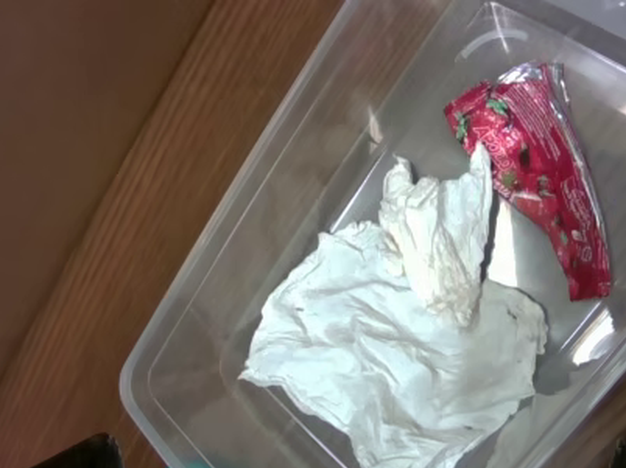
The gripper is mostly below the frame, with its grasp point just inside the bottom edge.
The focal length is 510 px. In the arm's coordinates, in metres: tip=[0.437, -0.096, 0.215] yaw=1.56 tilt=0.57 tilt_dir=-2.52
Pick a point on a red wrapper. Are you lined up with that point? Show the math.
Red wrapper: at (508, 115)
Spot straight below the gripper: (494, 348)
Offset right in the picture ≈ 0.009 m
Offset up in the picture ≈ 0.131 m
Picture right, in the arm's axes = (cos(yaw), sin(yaw)) = (cos(1.56), sin(1.56)) = (0.011, 1.000)
Picture up, in the arm's axes = (-sin(yaw), cos(yaw)) = (-1.000, 0.011)
Move = offset right * picture right + offset up * picture up = 0.009 * (0.011, 1.000) + 0.131 * (-1.000, 0.011) = (-0.131, 0.010) m
New position = tip + move = (0.437, -0.096) + (-0.131, 0.010) = (0.306, -0.086) m
Distance to move = sqrt((-0.131)^2 + 0.010^2) = 0.131 m
Lined up (within 0.02 m)? 0.131 >= 0.02, so no
